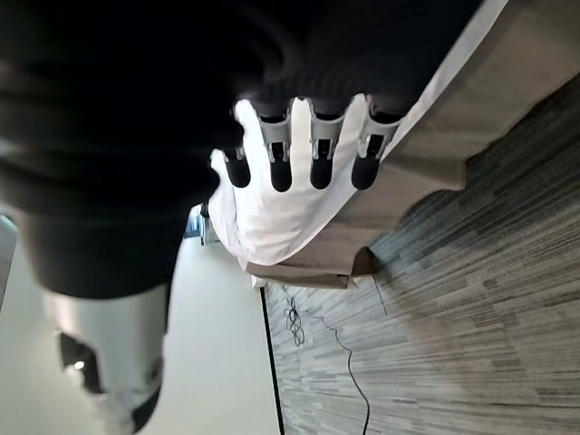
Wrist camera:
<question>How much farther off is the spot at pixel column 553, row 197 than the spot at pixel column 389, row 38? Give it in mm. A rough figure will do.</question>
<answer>Looks like 501 mm.</answer>
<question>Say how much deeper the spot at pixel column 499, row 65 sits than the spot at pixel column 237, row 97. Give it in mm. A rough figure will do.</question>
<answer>Something like 214 mm.</answer>
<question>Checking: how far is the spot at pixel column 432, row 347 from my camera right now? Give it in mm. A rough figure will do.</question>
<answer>Estimated at 886 mm.</answer>
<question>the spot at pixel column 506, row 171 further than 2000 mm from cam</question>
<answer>no</answer>
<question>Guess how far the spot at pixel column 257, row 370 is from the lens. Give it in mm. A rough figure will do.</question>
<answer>That's 2561 mm.</answer>
